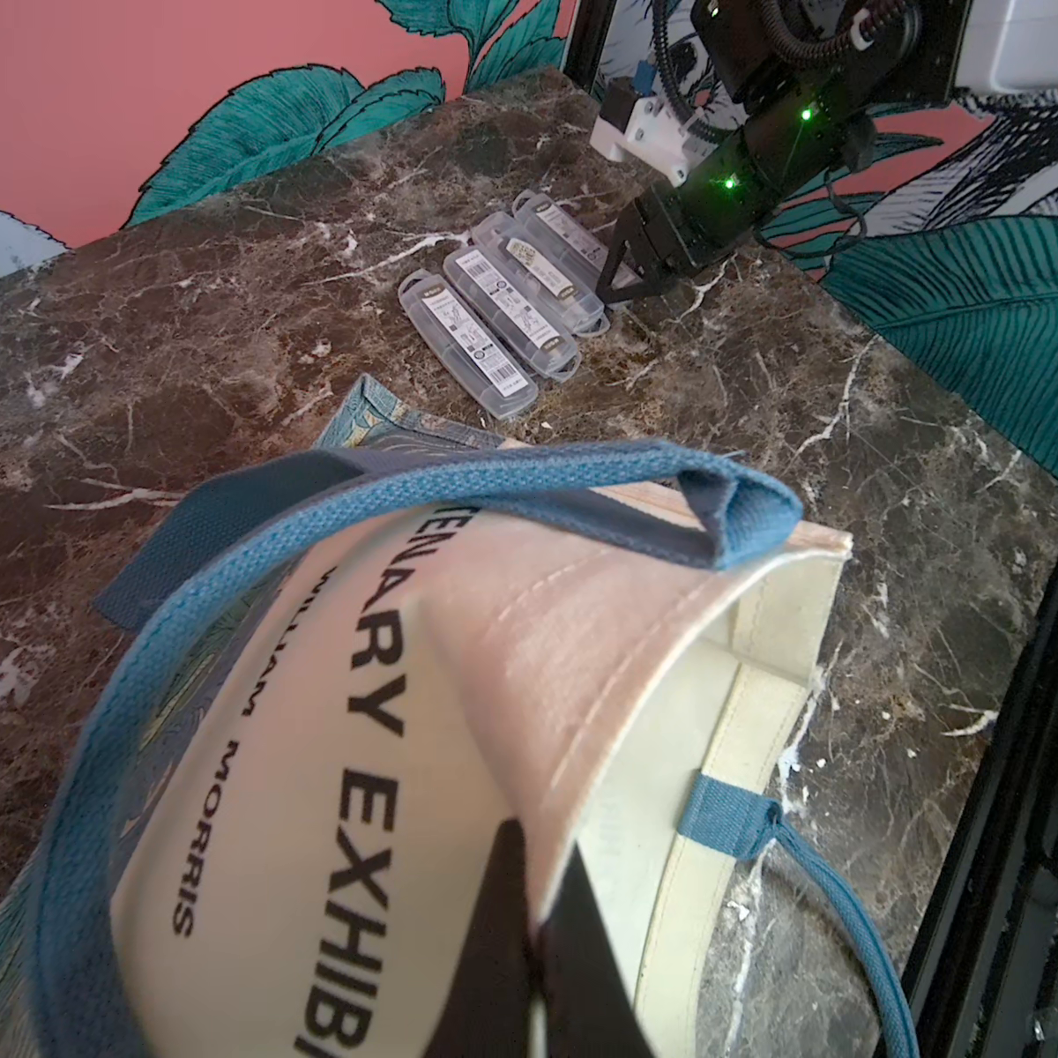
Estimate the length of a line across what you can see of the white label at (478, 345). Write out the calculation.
Real size: about 10.2 cm
Edge pixels: (434, 293), (516, 390)
Apparent size = sqrt((516 - 434)^2 + (390 - 293)^2) = 127 px
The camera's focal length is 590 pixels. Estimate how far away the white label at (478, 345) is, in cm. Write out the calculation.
Depth = focal length * real size / apparent size = 590 * 10.2 / 127 = 47.4 cm
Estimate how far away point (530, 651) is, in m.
0.094
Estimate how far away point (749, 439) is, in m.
0.507
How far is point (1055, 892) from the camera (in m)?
0.386
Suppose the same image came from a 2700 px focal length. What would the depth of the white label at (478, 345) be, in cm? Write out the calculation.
Depth = focal length * real size / apparent size = 2700 * 10.2 / 127 = 216.9 cm
